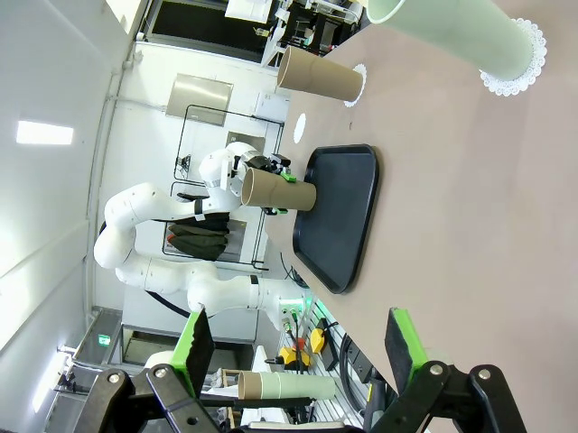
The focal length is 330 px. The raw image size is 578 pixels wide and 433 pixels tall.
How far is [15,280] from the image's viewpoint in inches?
79.95

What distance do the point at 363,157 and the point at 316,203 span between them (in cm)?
20.9

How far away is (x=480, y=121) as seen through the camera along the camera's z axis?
0.304 metres

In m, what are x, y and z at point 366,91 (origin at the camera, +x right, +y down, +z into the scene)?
(0.145, -0.261, 0.581)

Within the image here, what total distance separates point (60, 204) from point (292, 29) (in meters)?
2.965

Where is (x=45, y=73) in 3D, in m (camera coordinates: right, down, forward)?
(-2.025, -1.271, 1.928)

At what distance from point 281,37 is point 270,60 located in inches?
23.19

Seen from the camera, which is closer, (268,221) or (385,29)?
(385,29)

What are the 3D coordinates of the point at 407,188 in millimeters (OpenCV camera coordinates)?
(160, -54, 426)

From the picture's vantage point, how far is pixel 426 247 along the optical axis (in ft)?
1.224

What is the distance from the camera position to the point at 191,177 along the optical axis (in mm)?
4261

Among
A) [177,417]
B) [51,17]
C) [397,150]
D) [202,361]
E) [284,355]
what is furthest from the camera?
[51,17]

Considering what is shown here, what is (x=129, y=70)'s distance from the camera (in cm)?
370.1

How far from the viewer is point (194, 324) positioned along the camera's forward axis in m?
0.131

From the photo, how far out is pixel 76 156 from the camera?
10.103ft

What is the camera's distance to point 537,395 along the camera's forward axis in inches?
7.34

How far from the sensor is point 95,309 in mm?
4421

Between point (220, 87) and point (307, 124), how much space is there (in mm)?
3682

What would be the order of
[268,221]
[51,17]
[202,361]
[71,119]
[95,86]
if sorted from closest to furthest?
[202,361]
[268,221]
[51,17]
[71,119]
[95,86]

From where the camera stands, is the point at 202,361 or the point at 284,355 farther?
the point at 284,355

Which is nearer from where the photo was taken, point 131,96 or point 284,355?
point 284,355

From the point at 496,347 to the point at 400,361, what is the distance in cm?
21.0

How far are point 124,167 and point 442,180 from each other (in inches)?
176.32
